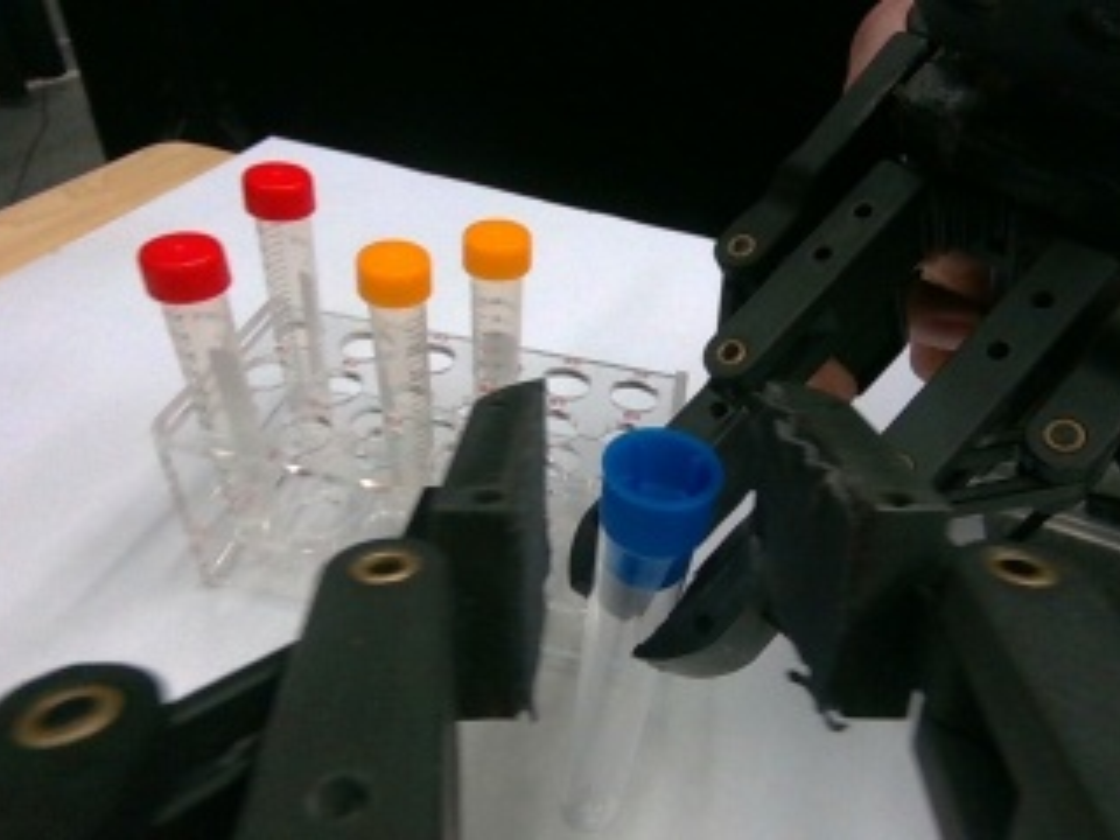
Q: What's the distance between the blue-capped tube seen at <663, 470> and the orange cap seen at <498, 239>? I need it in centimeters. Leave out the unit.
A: 14.2
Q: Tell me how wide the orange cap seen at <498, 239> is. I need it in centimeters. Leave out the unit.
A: 2.0
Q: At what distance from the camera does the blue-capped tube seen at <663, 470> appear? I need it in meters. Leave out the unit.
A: 0.107
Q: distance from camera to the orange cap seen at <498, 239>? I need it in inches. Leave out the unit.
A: 9.0
